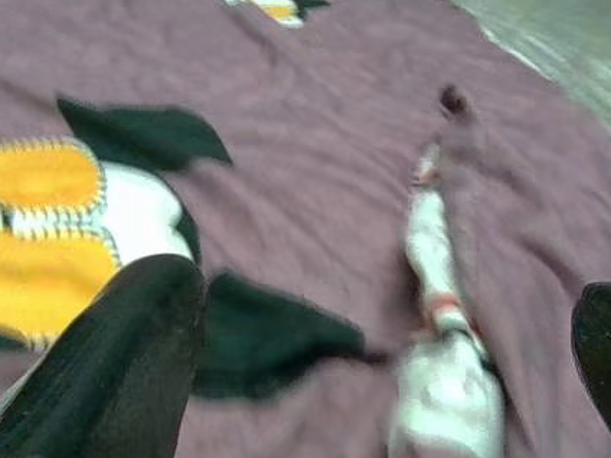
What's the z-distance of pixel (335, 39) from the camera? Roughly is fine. approximately 568 mm
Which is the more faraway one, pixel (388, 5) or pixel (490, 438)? pixel (388, 5)
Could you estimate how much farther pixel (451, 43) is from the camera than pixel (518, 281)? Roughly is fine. approximately 383 mm
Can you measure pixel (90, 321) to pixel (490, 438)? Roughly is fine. approximately 148 mm
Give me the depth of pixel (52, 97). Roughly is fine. approximately 385 mm
